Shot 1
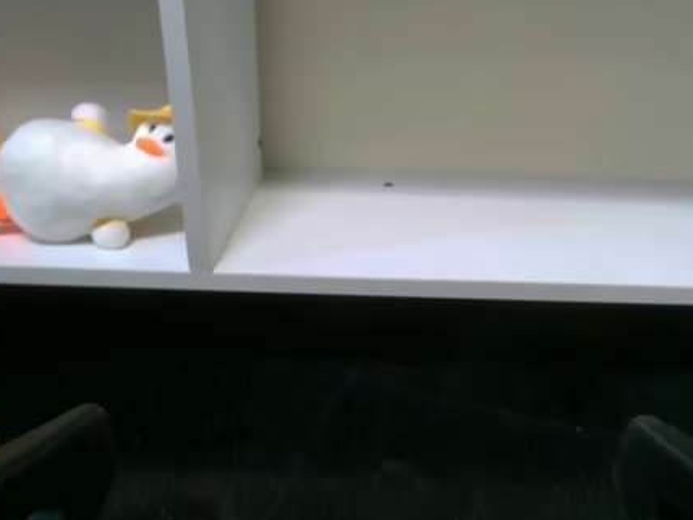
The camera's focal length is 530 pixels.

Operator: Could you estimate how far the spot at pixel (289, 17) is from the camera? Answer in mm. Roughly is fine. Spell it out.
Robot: Four hundred thirty-eight millimetres
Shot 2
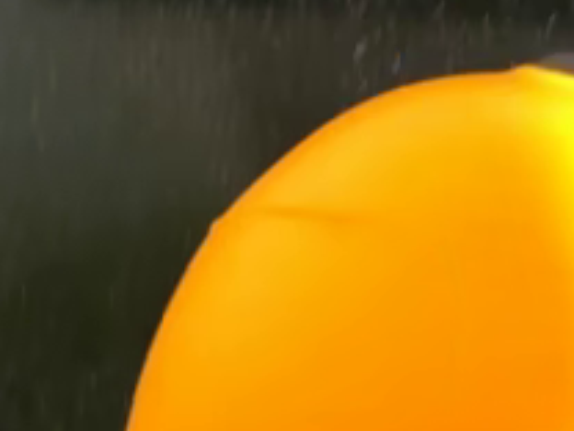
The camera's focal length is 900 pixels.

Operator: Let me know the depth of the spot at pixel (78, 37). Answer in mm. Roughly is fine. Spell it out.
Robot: Two hundred fifty-two millimetres
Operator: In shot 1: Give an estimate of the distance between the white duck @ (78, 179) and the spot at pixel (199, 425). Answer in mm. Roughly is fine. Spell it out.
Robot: One hundred sixty-eight millimetres
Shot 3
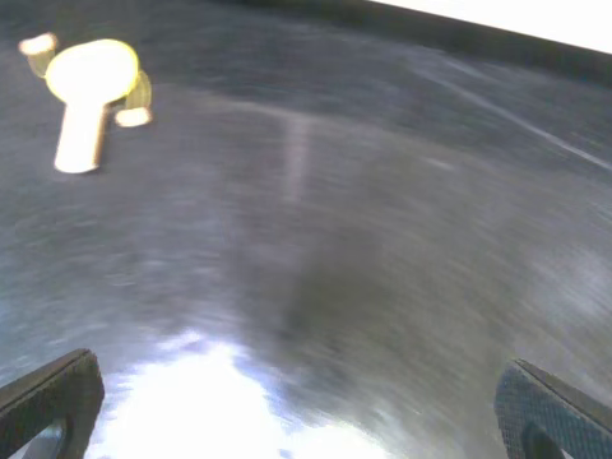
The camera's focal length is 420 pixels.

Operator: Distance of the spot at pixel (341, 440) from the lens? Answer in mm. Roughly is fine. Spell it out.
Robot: Two hundred sixty millimetres
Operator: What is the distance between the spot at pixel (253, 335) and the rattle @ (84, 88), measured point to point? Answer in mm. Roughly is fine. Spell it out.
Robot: Two hundred twenty millimetres
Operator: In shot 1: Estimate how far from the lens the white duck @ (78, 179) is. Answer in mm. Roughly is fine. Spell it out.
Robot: Three hundred twenty-seven millimetres
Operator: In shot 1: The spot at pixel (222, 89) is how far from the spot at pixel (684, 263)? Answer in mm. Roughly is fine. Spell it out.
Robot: Three hundred twenty millimetres
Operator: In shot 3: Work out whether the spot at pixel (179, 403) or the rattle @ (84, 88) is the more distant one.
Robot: The rattle @ (84, 88)
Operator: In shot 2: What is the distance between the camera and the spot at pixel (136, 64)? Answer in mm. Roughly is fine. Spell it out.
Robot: Two hundred forty-three millimetres
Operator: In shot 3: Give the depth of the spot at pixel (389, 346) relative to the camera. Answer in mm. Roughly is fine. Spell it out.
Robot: Two hundred seventy-four millimetres
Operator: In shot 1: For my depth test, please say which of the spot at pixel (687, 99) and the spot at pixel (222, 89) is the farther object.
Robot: The spot at pixel (687, 99)
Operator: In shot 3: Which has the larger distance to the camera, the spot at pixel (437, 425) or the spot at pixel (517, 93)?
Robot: The spot at pixel (517, 93)
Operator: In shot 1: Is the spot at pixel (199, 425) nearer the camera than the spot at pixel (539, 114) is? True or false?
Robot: True
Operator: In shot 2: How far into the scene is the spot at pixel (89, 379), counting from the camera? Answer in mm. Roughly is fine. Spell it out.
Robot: Two hundred fifteen millimetres
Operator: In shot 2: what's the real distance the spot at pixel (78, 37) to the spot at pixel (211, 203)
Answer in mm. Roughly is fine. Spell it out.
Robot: Sixty-four millimetres
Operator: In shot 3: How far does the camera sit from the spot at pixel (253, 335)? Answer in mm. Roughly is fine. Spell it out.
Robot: Two hundred seventy-two millimetres
